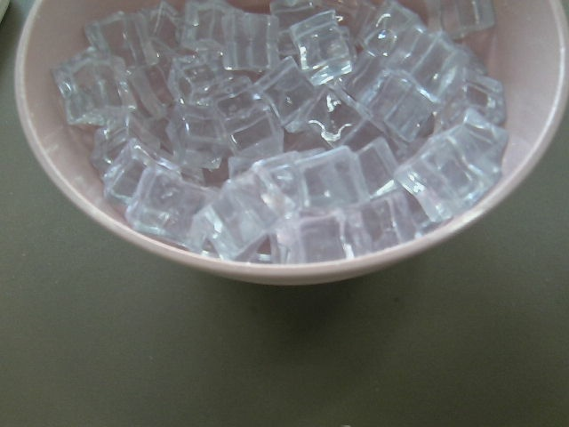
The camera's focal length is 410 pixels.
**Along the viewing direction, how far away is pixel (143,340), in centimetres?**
Around 20.3 centimetres

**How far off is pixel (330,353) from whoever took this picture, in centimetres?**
Around 19.6 centimetres

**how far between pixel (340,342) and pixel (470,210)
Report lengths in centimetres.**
Around 10.2 centimetres

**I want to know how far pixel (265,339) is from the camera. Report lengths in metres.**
Around 0.200 metres

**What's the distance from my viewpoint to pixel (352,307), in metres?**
Around 0.204 metres

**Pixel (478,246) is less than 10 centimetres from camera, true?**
No

